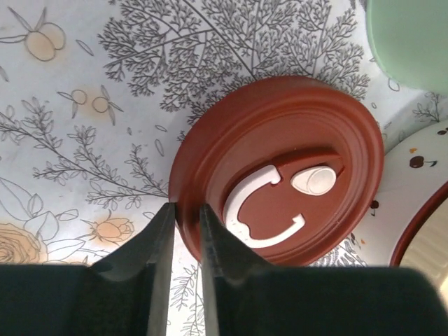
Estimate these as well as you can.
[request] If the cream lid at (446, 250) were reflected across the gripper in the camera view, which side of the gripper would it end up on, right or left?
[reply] left
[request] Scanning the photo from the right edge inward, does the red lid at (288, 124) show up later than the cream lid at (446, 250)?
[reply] yes
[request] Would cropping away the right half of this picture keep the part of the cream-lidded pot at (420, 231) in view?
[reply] no
